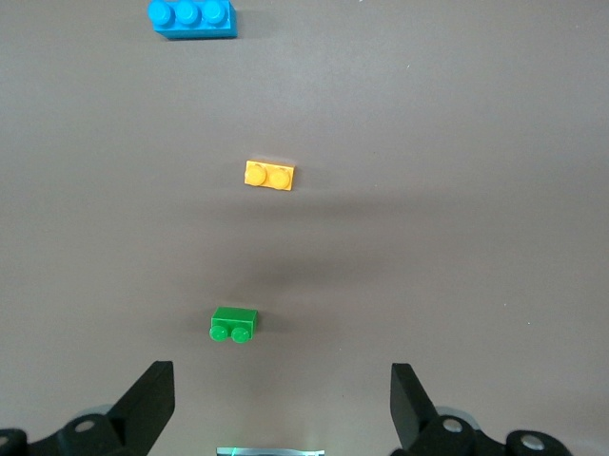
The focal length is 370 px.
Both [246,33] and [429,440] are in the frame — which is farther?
[246,33]

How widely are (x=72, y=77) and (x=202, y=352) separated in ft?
1.462

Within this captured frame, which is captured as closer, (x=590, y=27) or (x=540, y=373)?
(x=590, y=27)

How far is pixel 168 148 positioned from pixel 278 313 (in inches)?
11.56

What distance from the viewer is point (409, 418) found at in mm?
129

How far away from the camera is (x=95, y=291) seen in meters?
0.576

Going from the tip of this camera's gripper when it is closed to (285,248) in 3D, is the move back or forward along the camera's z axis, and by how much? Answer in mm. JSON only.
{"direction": "forward", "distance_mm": 387}

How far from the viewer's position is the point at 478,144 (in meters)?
0.506

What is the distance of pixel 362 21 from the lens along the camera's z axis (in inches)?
18.44

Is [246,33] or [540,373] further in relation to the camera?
[540,373]

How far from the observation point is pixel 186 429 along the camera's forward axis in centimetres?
64.6

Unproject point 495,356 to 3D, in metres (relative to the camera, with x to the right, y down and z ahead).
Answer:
(0.305, 0.203, 0.595)

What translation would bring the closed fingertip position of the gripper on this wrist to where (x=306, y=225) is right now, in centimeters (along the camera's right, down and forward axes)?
(0.9, -7.2, 37.7)

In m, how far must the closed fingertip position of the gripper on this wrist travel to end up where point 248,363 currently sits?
0.476

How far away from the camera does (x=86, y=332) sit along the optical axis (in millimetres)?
597

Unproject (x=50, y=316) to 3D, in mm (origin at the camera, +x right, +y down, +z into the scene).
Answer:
(-414, 137, 590)

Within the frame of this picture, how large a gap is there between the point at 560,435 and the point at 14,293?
94.0 centimetres

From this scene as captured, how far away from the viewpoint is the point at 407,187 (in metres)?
0.524

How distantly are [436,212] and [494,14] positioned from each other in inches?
10.32

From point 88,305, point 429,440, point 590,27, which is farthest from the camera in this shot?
point 88,305

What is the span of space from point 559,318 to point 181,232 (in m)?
0.601

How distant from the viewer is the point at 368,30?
1.546ft

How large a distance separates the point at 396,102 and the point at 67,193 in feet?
1.598

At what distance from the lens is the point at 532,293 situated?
0.564 m

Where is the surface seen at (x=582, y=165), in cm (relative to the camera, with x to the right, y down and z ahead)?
(38.5, -9.3, 51.1)

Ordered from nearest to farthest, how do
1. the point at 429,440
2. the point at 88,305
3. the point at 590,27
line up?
the point at 429,440, the point at 590,27, the point at 88,305

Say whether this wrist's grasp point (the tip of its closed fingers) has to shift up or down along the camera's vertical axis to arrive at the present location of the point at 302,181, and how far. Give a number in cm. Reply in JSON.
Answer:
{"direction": "up", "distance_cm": 13.4}
